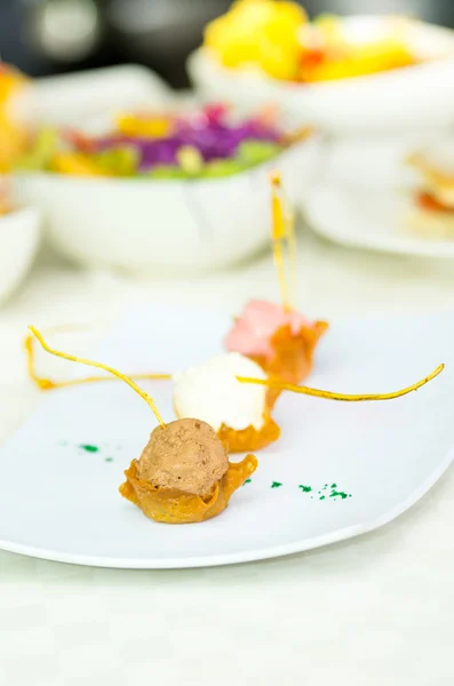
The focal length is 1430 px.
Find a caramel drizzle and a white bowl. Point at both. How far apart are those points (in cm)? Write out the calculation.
Caramel drizzle: at (340, 397), depth ≈ 58.2 cm
White bowl: at (165, 214), depth ≈ 82.2 cm
Gap in the image plane ≈ 12.6 cm
Depth gap = 82.2 - 58.2 = 24.0 cm
Straight-line distance = √(gap in the image plane² + depth gap²) = √(12.6² + 24.0²) = 27.1 cm
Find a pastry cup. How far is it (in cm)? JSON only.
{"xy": [184, 501], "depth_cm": 53.7}
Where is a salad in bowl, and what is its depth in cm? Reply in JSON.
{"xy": [165, 186], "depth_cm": 81.2}
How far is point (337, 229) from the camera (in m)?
0.840
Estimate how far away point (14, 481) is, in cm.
57.2
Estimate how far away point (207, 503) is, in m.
0.538
